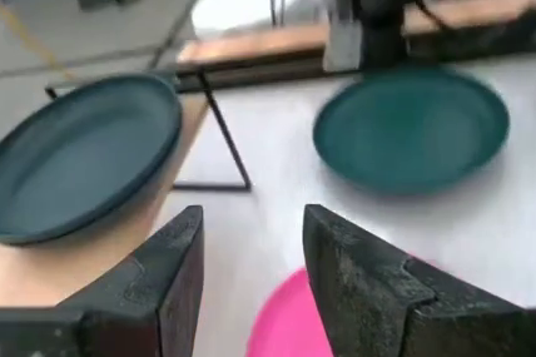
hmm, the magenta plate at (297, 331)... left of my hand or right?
right
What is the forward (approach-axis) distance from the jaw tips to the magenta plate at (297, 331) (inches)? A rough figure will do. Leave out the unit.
7
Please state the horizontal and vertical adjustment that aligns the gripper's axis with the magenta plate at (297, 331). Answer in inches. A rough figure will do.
right by 2, then down by 8
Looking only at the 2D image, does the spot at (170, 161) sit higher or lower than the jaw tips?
higher
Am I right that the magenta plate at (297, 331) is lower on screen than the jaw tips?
yes
